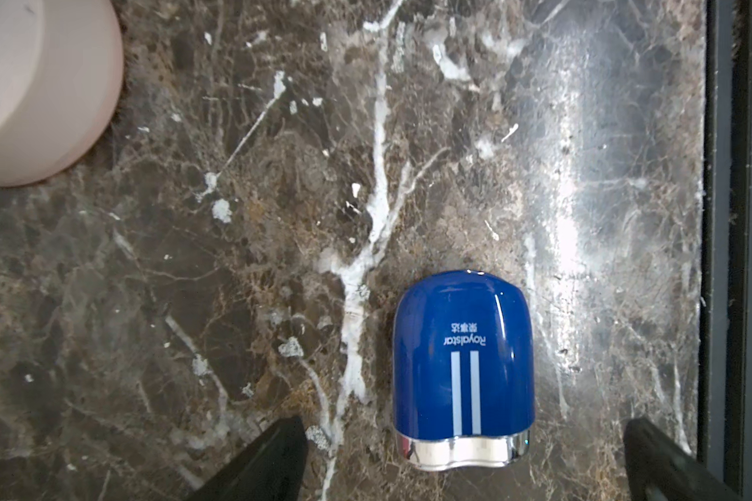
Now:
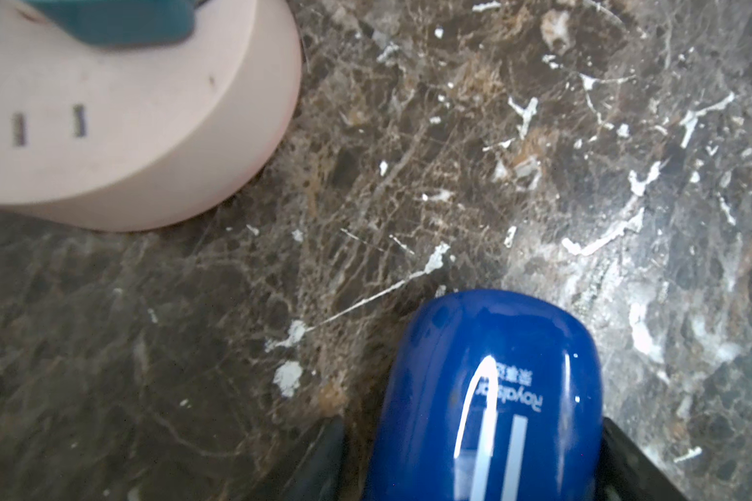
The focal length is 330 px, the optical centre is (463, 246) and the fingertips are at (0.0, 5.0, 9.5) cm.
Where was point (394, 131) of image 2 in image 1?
[201, 5]
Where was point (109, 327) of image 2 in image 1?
[92, 236]
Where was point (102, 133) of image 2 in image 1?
out of view
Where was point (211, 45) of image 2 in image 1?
out of view
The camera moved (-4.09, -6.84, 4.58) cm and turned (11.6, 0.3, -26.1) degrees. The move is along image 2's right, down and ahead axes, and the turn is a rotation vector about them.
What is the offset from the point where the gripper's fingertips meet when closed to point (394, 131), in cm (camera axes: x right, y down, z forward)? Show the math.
Match in image 1: (201, 5)
Lens distortion: small
Corrected for the turn = (201, 5) rotated by (-11.6, -0.3, 26.1) degrees = (336, 19)
Disparity in y = 19 - 131 = -112 px
Pixels from centre = 19 - 246 = -227 px
Depth = (focal length * move down - pixels from centre * move ahead) / disparity = (330 * (-6.84) - (-227) * 4.58) / (-112) = (-2257.2 - (-1039.66)) / (-112) = -1217.54 / (-112) = 10.9 cm
Right of the camera ≈ -2.3 cm
Down from the camera ≈ -3.6 cm
Offset = (right, down, depth) - fingertips = (-2.3, -3.6, 10.9) - (0.0, 5.0, 9.5) = (-2.3, -8.6, 1.4) cm
Would the fingertips close on that exact spot? no
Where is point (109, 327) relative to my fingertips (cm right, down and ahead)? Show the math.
Match in image 1: (92, 236)
Lens distortion: small
Corrected for the turn = (92, 236) rotated by (-11.6, -0.3, 26.1) degrees = (128, 142)
Disparity in y = 142 - 327 = -185 px
Pixels from centre = 142 - 246 = -104 px
Depth = (focal length * move down - pixels from centre * move ahead) / disparity = (330 * (-6.84) - (-104) * 4.58) / (-185) = (-2257.2 - (-476.32)) / (-185) = -1780.88 / (-185) = 9.6 cm
Right of the camera ≈ -10.4 cm
Down from the camera ≈ 2.2 cm
Offset = (right, down, depth) - fingertips = (-10.4, 2.2, 9.6) - (0.0, 5.0, 9.5) = (-10.4, -2.8, 0.1) cm
Would the fingertips close on that exact spot? no
